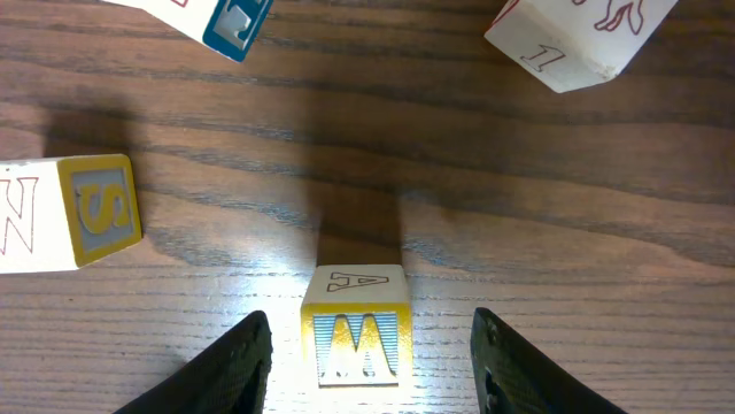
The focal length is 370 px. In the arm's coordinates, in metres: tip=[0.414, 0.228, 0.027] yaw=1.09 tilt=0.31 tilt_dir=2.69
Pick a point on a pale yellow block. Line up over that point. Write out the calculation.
Pale yellow block: pixel (70, 219)
Going straight down, the gripper lands at: (363, 337)
Offset right in the picture ≈ -0.077 m
Offset up in the picture ≈ 0.031 m
Picture right, in the arm's axes = (cos(yaw), sin(yaw)) = (cos(1.09), sin(1.09)) = (0.462, 0.887)
Picture up, in the arm's axes = (-sin(yaw), cos(yaw)) = (-0.887, 0.462)
Move = offset right × picture right + offset up × picture up = -0.077 × (0.462, 0.887) + 0.031 × (-0.887, 0.462) = (-0.063, -0.054) m
Goal = tip + move = (0.414, 0.228) + (-0.063, -0.054) = (0.351, 0.174) m
Distance to move = √((-0.063)² + (-0.054)²) = 0.083 m
Lined up before moving (within 0.02 m)? 0.083 ≥ 0.02, so no
